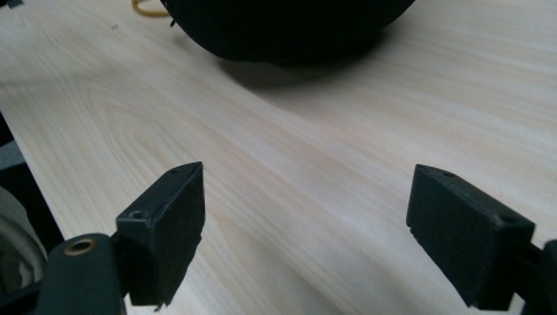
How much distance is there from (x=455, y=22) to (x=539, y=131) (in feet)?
0.361

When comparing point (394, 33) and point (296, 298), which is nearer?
point (296, 298)

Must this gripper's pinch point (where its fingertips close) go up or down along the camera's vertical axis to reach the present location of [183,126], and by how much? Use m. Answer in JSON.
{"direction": "up", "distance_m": 0.028}

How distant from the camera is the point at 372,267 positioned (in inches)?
4.77

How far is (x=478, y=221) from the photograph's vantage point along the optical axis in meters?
0.065

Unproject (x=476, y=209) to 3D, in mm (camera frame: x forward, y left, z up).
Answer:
(66, -46, -12)

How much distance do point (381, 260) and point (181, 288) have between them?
0.091m

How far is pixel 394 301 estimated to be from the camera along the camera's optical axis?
11.2 centimetres

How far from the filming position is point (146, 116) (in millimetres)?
218

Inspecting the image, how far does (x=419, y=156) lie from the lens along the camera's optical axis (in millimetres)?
149

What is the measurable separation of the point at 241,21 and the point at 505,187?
0.151 metres

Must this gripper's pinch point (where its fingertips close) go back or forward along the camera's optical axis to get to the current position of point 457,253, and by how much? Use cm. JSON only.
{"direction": "back", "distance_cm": 4.1}

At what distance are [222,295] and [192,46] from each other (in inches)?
8.91

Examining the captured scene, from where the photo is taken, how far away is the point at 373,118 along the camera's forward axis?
17.1 centimetres

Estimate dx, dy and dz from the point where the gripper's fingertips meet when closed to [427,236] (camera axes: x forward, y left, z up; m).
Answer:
(-0.028, -0.036, -0.017)

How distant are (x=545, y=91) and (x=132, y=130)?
26.4cm

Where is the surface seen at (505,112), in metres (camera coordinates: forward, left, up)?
(0.156, -0.125, 0.025)

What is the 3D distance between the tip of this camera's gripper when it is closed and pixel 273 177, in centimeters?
4.8

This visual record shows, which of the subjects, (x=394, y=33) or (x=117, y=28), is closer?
(x=394, y=33)

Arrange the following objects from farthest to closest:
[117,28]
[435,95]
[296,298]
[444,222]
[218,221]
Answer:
[117,28] > [435,95] > [218,221] > [296,298] > [444,222]

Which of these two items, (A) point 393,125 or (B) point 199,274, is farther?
(A) point 393,125

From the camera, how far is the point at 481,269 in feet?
0.210

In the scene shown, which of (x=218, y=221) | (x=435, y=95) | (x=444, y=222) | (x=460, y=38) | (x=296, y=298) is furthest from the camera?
(x=460, y=38)

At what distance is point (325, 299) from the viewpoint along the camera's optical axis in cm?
11.7

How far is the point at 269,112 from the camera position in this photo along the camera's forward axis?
19.2 cm

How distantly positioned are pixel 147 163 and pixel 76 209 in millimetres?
50

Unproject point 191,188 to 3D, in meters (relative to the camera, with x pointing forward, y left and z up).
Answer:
(0.075, 0.023, -0.008)
